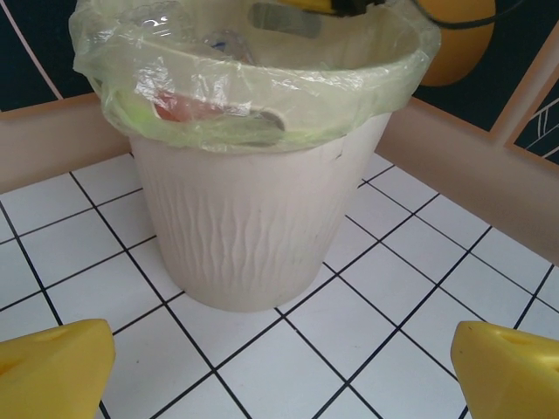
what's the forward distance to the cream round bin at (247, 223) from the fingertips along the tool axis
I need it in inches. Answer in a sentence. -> The forward distance from the fingertips along the gripper's axis to the cream round bin at (247, 223) is 7.2 inches.
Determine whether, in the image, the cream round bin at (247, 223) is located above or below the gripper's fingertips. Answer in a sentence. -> The cream round bin at (247, 223) appears above the gripper's fingertips in the image.
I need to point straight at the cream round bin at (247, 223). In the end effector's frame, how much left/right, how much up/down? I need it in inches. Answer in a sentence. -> To line the gripper up with the cream round bin at (247, 223) in its own frame, it should move 1.1 inches left and 2.5 inches down.
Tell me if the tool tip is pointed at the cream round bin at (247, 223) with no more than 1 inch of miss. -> No
